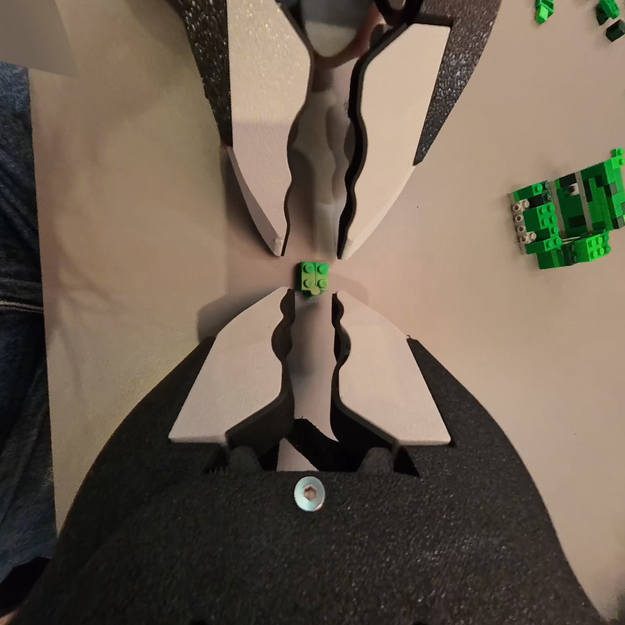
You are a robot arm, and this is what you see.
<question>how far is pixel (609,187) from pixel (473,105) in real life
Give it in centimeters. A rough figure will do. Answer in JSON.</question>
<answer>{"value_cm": 11}</answer>
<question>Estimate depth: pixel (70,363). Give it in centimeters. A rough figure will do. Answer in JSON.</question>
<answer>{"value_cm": 12}</answer>
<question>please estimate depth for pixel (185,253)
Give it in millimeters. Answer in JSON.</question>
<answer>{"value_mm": 135}</answer>
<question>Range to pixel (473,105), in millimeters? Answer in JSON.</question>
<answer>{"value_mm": 185}</answer>
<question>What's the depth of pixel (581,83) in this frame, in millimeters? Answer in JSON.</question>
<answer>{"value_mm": 215}</answer>
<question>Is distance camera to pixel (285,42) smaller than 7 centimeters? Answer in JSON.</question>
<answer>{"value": false}</answer>
